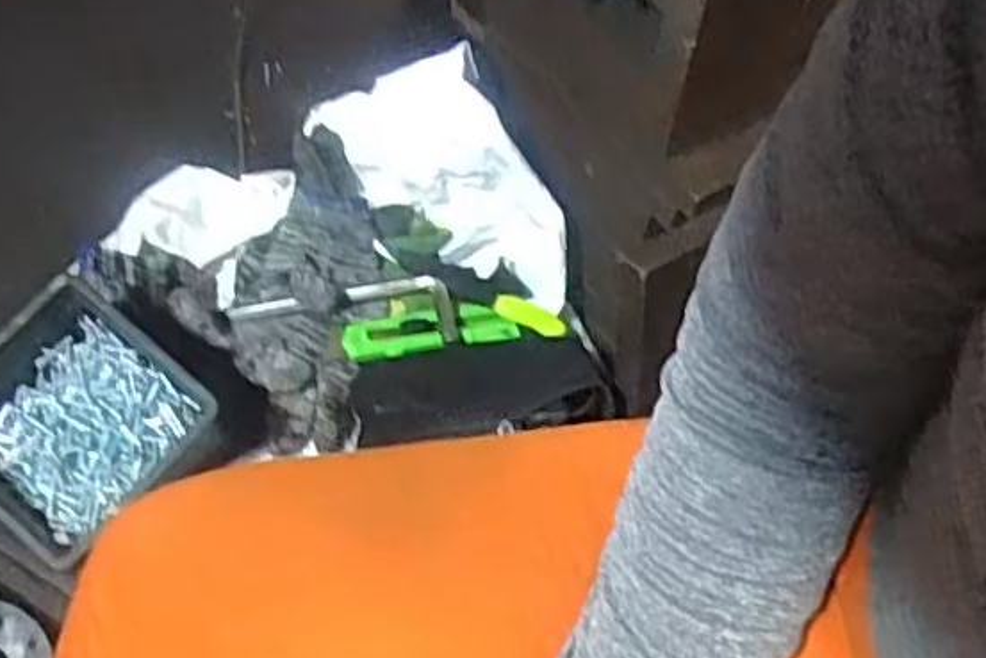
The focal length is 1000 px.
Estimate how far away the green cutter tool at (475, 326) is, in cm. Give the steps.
Opposite edges: (341, 345), (559, 317)
True span across the view ~ 15.6 cm
Span in the image = sqrt((559 - 341)**2 + (345 - 317)**2) = 220 px
Distance from the camera = focal length * true span / span in the image = 1000 * 15.6 / 220 = 70.9 cm
